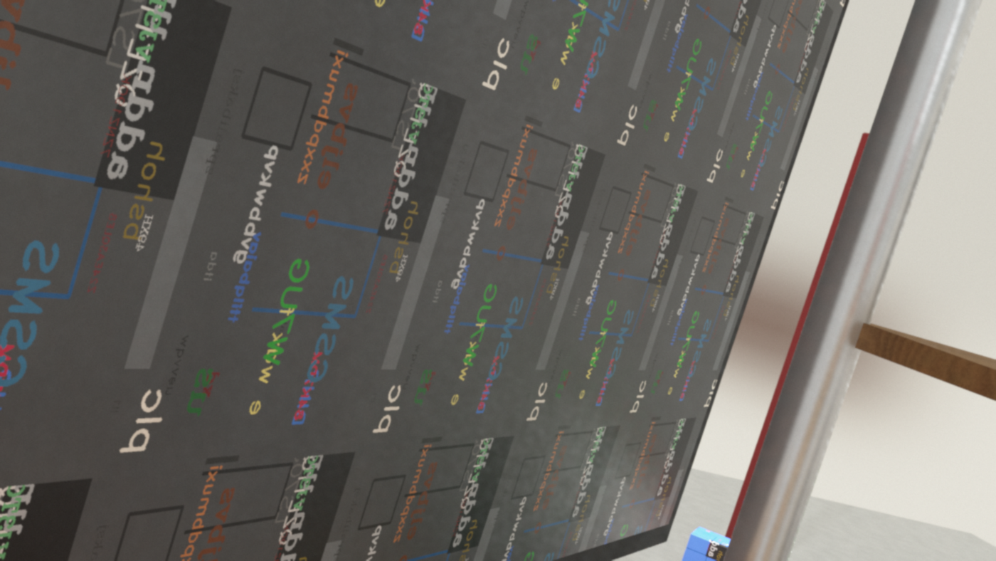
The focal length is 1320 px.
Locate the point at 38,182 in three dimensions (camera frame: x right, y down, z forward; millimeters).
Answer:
(-87, -19, 251)

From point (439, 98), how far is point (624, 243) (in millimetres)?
168

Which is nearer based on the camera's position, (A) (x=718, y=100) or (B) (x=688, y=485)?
(A) (x=718, y=100)

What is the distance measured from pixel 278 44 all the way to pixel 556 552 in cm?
31.9

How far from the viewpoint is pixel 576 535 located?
1.881ft

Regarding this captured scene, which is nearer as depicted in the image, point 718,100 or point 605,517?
point 718,100

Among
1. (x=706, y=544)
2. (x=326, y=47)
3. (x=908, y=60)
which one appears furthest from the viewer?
(x=706, y=544)

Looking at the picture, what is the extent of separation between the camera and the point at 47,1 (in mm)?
239

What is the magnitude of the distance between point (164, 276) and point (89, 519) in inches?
2.24

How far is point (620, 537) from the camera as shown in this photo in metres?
0.627

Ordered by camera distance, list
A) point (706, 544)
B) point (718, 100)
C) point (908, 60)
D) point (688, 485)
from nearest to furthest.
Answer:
point (908, 60) < point (718, 100) < point (706, 544) < point (688, 485)

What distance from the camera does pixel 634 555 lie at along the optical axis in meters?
4.119

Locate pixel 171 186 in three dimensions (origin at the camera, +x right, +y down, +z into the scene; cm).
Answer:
(-7.0, -2.0, 28.3)

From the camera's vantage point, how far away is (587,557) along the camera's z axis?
0.597 metres

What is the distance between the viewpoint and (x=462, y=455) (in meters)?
0.449

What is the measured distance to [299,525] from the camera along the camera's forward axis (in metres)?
0.372

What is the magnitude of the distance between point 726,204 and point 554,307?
0.162 m

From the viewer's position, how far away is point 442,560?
46.2 centimetres

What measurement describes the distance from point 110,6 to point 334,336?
128 mm

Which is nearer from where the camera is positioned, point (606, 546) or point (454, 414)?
point (454, 414)

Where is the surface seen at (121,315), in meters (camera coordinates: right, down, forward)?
(-0.080, 0.008, 0.282)

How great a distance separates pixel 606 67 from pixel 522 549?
0.641ft

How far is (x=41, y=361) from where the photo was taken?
266mm
